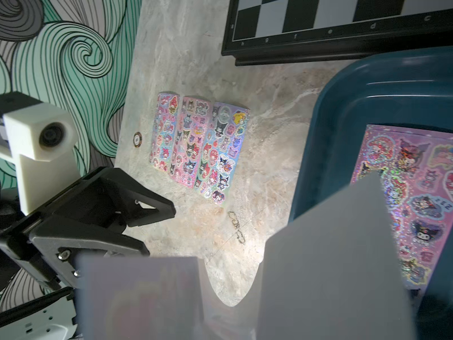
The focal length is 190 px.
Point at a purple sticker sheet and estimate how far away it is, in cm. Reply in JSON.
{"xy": [225, 135], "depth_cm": 34.0}
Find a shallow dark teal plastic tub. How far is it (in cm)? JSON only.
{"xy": [427, 87], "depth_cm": 18.9}
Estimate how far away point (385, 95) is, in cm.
21.0
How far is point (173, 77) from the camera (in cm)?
42.0
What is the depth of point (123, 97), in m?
0.62
